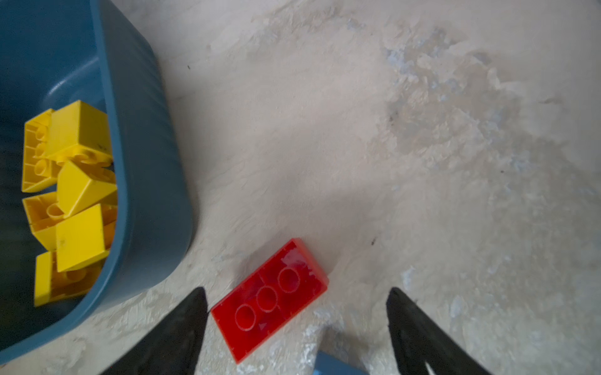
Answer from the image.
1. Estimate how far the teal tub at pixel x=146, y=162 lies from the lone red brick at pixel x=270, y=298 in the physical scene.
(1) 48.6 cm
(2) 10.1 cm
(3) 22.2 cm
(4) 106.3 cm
(2) 10.1 cm
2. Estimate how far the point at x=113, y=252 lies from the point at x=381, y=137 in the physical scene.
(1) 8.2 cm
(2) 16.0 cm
(2) 16.0 cm
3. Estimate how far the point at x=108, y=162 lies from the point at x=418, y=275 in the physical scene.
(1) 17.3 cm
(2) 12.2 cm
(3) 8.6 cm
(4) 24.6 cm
(4) 24.6 cm
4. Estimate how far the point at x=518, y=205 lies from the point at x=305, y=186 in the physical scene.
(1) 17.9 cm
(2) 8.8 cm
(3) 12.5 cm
(3) 12.5 cm
